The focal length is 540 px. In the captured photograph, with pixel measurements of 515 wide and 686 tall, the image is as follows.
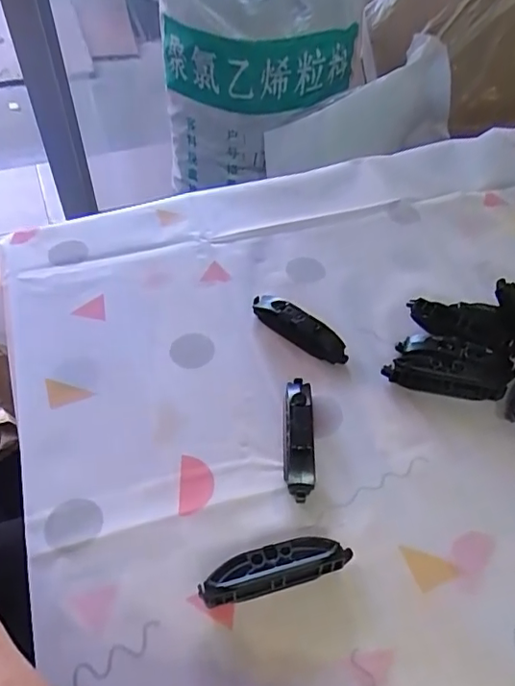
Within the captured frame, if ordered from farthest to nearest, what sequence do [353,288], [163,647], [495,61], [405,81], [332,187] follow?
[495,61] > [405,81] > [332,187] > [353,288] > [163,647]

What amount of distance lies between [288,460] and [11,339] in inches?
8.36

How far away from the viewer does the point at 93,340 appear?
0.389 m

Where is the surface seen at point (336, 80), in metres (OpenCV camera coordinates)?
(0.130, -0.430, 0.883)

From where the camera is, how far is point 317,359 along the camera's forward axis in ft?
1.259

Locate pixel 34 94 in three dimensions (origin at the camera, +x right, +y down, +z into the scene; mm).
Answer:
(-485, -539, 1172)

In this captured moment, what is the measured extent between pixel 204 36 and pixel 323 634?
80.1 centimetres

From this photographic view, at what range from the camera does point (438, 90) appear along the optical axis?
32.69 inches

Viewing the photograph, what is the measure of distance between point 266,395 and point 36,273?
0.694 ft

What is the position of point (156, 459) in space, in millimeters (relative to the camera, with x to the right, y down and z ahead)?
(-63, 72, 335)

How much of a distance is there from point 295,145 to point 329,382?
25.30 inches

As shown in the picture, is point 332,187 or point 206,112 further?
point 206,112

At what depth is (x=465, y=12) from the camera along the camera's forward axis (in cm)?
85.6

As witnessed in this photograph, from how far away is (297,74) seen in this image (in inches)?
32.99

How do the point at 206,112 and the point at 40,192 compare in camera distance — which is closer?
the point at 206,112

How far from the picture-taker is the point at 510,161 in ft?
1.786

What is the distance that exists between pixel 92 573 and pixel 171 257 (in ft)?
0.823

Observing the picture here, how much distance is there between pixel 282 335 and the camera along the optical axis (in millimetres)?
395

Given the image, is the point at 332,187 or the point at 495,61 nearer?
the point at 332,187

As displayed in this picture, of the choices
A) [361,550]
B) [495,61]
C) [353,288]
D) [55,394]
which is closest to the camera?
[361,550]

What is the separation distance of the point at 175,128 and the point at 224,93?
0.140 m

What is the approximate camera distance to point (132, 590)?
0.941ft

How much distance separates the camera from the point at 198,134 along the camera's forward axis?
0.939 m
